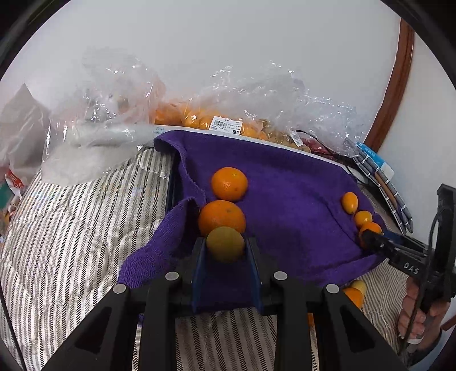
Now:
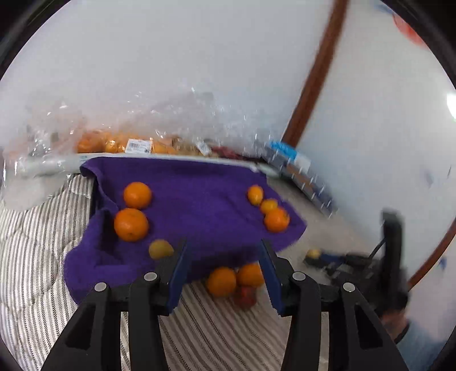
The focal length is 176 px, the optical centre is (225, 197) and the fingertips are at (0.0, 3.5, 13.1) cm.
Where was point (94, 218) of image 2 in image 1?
[175, 211]
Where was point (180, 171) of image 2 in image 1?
[274, 161]
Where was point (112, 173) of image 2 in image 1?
[196, 152]
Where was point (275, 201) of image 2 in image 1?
[369, 213]
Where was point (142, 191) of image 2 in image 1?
[238, 180]
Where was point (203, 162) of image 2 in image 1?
[299, 154]
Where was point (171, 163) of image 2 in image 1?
[265, 150]
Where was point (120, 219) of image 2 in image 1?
[212, 214]
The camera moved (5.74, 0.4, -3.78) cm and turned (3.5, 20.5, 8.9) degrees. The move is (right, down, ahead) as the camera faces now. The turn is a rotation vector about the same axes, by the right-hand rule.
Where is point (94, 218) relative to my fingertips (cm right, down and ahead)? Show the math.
Match in image 1: (175, 211)
Lens distortion: too large to triangulate
Depth ≈ 14.0 cm
Right of the camera ≈ -13.3 cm
Down from the camera ≈ 2.1 cm
Offset = (right, down, depth) − fingertips = (-13.3, 2.1, 14.0) − (0.0, 3.5, 13.1) = (-13.3, -1.4, 0.9) cm
Between the fingers? no
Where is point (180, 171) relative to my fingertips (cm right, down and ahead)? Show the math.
Match in image 1: (274, 161)
Lens distortion: too large to triangulate
Depth ≈ 32.6 cm
Right of the camera ≈ -8.5 cm
Down from the camera ≈ -5.0 cm
Offset = (right, down, depth) − fingertips = (-8.5, -5.0, 32.6) − (0.0, 3.5, 13.1) = (-8.5, -8.5, 19.5) cm
Between the fingers? no
